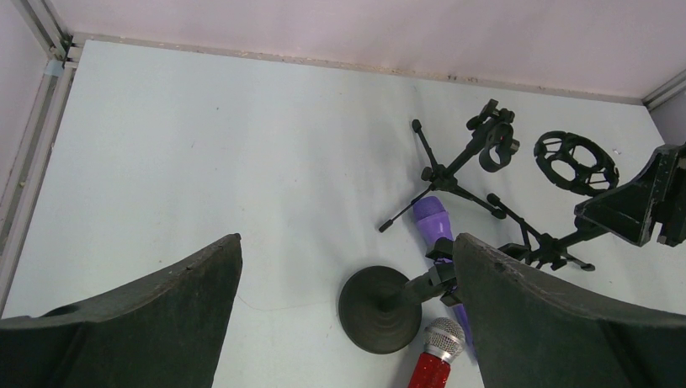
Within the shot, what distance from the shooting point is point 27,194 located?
0.45 meters

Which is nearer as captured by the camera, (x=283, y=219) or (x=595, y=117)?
(x=283, y=219)

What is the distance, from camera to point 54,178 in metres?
0.45

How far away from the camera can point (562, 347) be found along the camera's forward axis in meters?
0.07

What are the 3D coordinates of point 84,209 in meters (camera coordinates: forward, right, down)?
(0.443, -0.314, 0.019)

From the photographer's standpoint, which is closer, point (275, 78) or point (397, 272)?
point (397, 272)

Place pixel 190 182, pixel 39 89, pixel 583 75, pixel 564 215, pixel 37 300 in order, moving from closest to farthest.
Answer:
1. pixel 37 300
2. pixel 190 182
3. pixel 39 89
4. pixel 564 215
5. pixel 583 75

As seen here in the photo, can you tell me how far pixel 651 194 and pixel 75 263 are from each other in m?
0.56

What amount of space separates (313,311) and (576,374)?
409 millimetres

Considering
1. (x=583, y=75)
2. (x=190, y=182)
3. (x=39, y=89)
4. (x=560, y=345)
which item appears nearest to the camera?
(x=560, y=345)

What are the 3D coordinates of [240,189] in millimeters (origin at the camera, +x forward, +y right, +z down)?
(499, -140, -6)

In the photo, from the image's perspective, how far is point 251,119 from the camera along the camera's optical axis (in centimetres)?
55.1

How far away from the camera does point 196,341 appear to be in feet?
0.35

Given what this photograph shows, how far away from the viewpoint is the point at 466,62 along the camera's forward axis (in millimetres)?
681

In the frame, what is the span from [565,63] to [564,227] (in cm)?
33.9

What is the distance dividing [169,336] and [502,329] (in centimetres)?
8.8

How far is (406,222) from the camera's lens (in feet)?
1.76

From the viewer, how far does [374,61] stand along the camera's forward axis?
0.66 meters

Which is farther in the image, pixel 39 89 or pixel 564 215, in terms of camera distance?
pixel 564 215

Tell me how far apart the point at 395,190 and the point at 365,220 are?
7.1cm

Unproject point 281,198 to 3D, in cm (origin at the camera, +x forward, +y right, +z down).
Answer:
(50.8, -8.5, 0.6)

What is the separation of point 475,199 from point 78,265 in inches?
21.02

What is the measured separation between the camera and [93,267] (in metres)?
0.42
